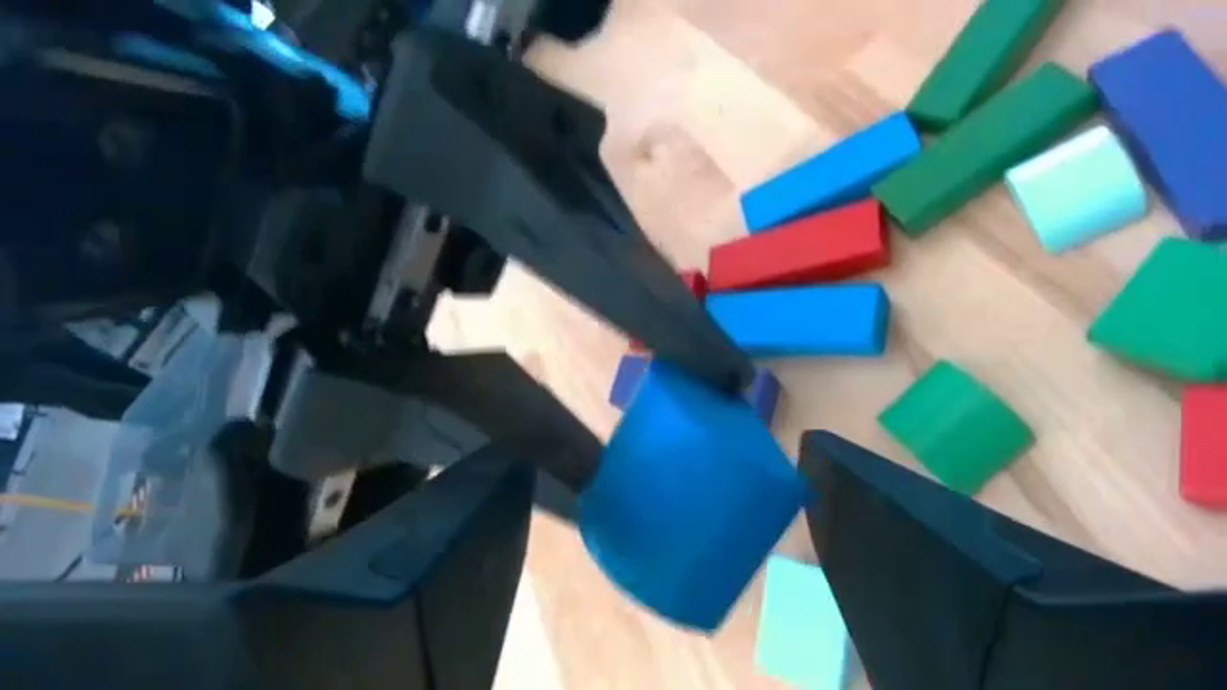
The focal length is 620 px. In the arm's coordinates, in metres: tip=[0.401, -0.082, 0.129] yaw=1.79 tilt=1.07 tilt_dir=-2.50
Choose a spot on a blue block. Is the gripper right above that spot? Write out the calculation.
Blue block: pixel (829, 181)
Where the gripper would land: (675, 459)
Error right in the image ~ 0.016 m
Error up in the image ~ 0.160 m
Image right, in the arm's axes = (cos(yaw), sin(yaw)) = (cos(1.79), sin(1.79)) = (-0.217, 0.976)
Image up, in the arm's axes = (-sin(yaw), cos(yaw)) = (-0.976, -0.217)
Move = error right * image right + error up * image up = 0.016 * (-0.217, 0.976) + 0.160 * (-0.976, -0.217) = (-0.160, -0.019) m
New position = tip + move = (0.401, -0.082) + (-0.160, -0.019) = (0.241, -0.101) m
Distance to move = sqrt((-0.160)**2 + (-0.019)**2) = 0.161 m
Lined up (within 0.02 m)? 0.161 >= 0.02, so no
